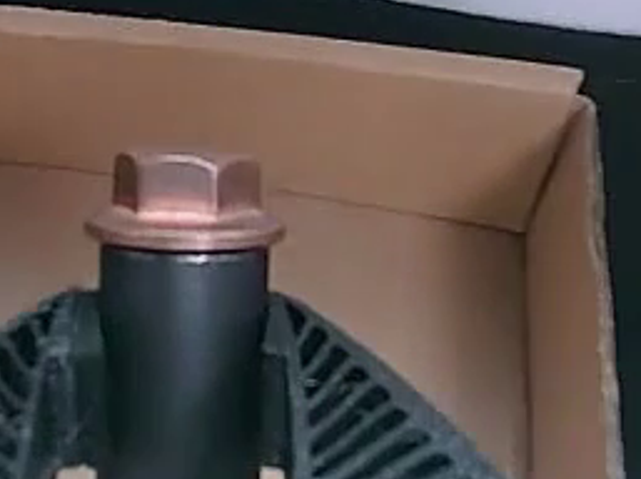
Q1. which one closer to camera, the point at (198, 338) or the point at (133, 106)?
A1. The point at (198, 338) is closer to the camera.

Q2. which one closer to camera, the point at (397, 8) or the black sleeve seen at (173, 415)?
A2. The black sleeve seen at (173, 415) is closer to the camera.

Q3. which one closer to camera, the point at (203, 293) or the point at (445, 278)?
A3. The point at (203, 293) is closer to the camera.

